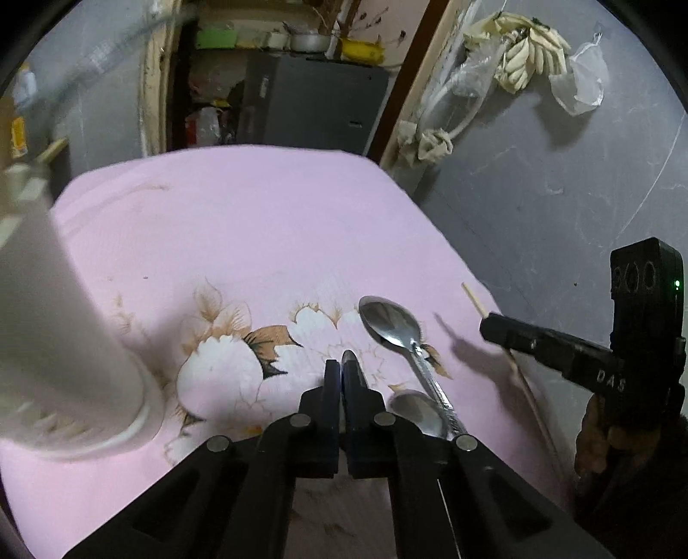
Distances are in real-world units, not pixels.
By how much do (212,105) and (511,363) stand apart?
180.6 centimetres

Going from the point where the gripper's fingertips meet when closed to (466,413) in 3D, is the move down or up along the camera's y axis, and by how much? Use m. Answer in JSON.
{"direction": "down", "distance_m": 0.045}

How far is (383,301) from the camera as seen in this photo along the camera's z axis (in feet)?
0.665

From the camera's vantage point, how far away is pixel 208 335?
5.58 inches

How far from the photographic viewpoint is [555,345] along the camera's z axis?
0.388 feet

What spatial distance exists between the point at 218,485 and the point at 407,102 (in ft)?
2.940

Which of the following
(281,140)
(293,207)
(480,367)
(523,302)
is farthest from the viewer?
(281,140)

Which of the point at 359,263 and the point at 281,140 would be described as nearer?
the point at 359,263

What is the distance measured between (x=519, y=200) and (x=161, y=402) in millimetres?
777

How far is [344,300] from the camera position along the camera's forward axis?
0.634 feet

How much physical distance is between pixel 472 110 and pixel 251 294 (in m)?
0.769

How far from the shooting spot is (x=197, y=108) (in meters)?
1.084

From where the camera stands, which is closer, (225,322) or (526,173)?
(225,322)

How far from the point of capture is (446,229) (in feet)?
2.618

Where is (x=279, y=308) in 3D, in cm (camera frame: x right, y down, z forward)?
(-3.9, 0.6, 17.0)

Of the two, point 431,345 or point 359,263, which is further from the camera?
point 359,263

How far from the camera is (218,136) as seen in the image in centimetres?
117.6

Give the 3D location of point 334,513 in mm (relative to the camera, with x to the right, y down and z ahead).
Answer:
(-3, 107, 101)

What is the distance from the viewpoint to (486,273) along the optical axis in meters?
0.692

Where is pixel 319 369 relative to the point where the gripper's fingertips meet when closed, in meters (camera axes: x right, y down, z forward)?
(-0.012, 0.006, 0.022)

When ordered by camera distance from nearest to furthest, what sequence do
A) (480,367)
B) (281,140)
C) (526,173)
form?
1. (480,367)
2. (526,173)
3. (281,140)

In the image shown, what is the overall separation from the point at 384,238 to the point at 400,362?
0.133 meters

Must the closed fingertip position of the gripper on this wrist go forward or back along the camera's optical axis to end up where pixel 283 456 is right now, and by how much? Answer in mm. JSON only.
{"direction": "back", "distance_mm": 71}

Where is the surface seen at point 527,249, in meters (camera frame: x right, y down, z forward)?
(0.487, -0.131, 0.554)

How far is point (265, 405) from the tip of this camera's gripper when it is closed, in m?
0.046

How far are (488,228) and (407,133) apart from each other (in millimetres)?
352

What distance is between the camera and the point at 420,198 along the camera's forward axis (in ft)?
2.845
